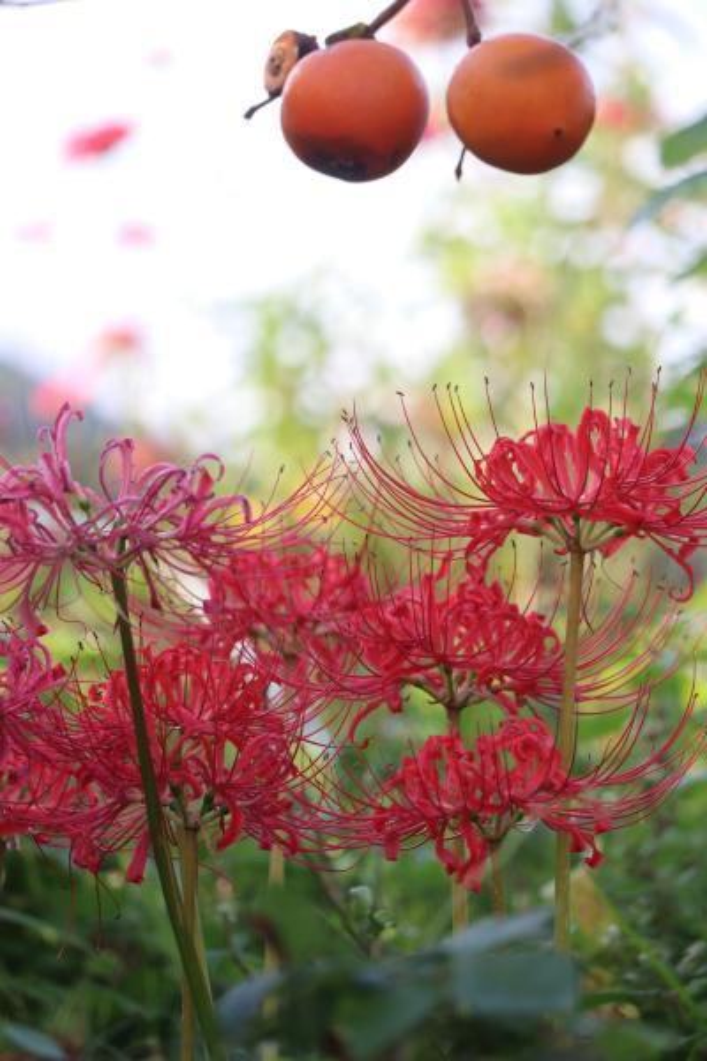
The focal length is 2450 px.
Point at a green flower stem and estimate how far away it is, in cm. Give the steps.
Location: (566, 738)
Opposite edges: (559, 946), (577, 550)
Span in pixels = sqrt((577 - 559)^2 + (946 - 550)^2) = 396 px
True span: about 18.8 cm
Distance = focal length * true span / span in pixels = 2450 * 18.8 / 396 = 116.3 cm
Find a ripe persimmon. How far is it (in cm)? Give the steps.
Location: (522, 103)
Opposite edges: (451, 80), (591, 124)
Span in pixels = sqrt((591 - 451)^2 + (124 - 80)^2) = 147 px
True span: about 7.5 cm
Distance = focal length * true span / span in pixels = 2450 * 7.5 / 147 = 125.0 cm
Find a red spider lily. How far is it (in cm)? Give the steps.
Location: (513, 793)
Opposite edges: (340, 824), (693, 761)
Span in pixels = sqrt((693 - 340)^2 + (824 - 761)^2) = 359 px
True span: about 17.1 cm
Distance = focal length * true span / span in pixels = 2450 * 17.1 / 359 = 116.7 cm
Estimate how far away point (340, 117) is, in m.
1.23
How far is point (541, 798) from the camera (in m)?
1.15
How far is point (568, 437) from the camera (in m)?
1.20
